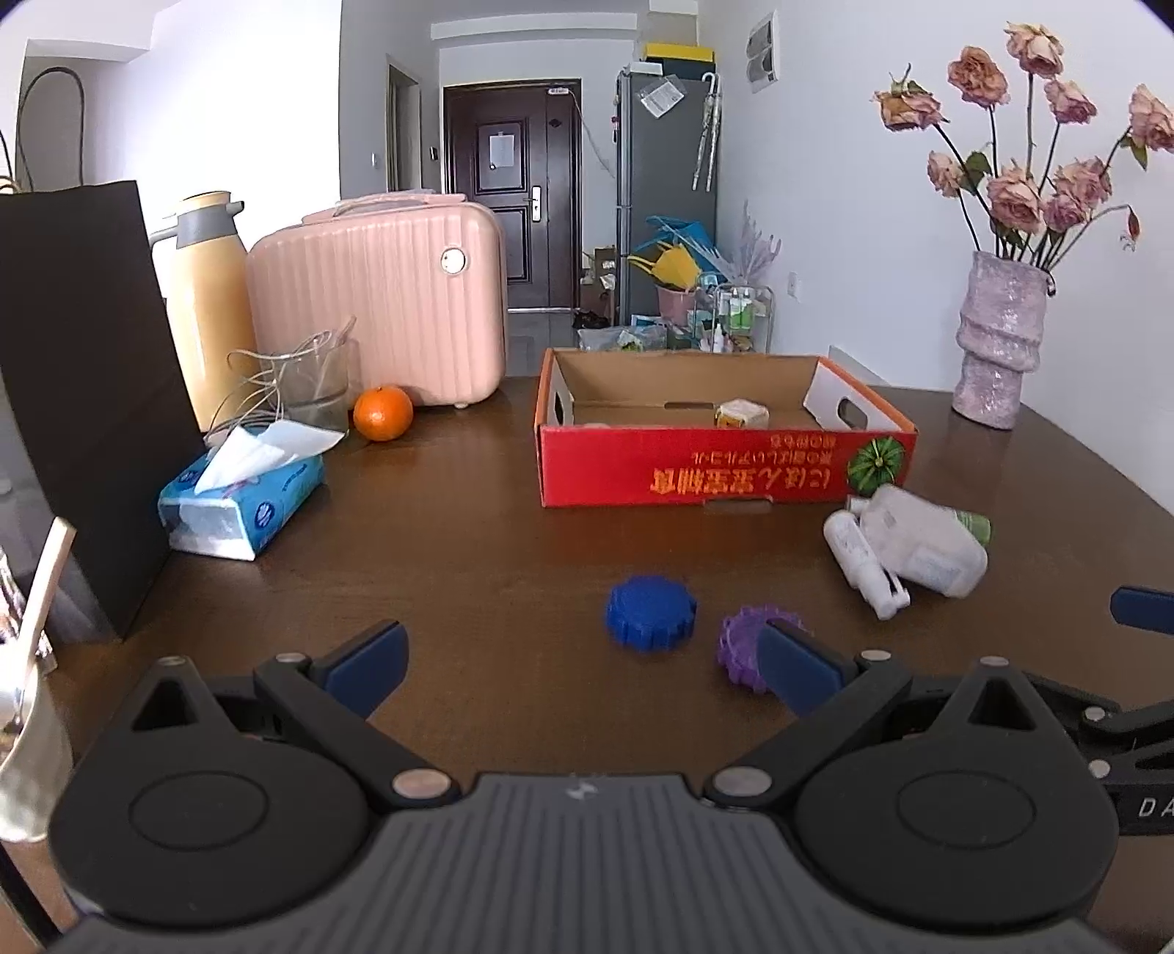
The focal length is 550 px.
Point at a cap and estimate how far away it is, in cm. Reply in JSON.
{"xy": [650, 610], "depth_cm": 31.4}
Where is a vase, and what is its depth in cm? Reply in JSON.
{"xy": [1000, 332], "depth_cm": 55.7}
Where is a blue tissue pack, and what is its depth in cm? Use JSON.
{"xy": [234, 521], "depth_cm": 35.3}
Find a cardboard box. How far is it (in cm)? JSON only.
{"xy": [601, 398], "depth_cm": 63.1}
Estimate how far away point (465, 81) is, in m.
3.655
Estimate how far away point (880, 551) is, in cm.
32.8
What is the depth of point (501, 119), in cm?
389.9
